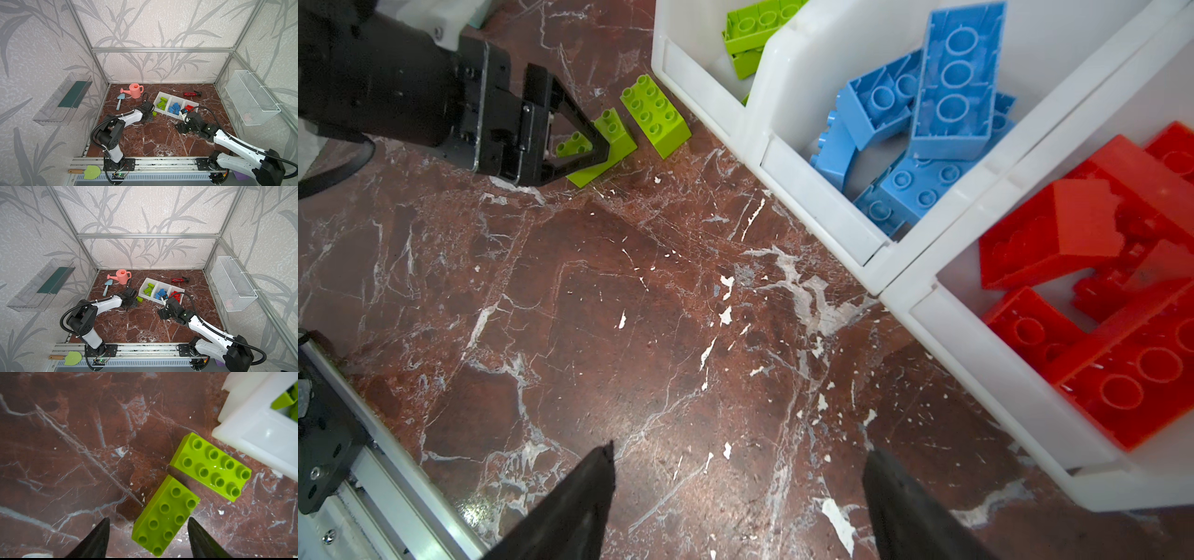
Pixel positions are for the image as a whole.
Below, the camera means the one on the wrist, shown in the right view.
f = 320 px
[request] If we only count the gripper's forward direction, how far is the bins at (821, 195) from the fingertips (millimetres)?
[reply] That'd be 123 mm.
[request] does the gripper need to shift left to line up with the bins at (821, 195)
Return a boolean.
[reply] False
